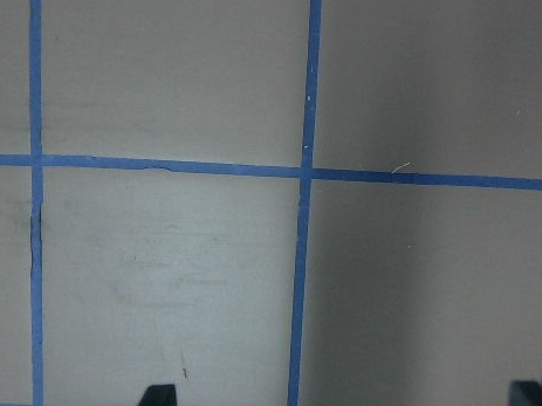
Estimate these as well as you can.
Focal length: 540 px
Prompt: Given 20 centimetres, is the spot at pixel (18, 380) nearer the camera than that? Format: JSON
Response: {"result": false}

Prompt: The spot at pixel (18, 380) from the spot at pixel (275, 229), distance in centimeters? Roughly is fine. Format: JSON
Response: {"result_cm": 28}

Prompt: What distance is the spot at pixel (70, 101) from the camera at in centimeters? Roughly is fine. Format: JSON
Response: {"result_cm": 49}

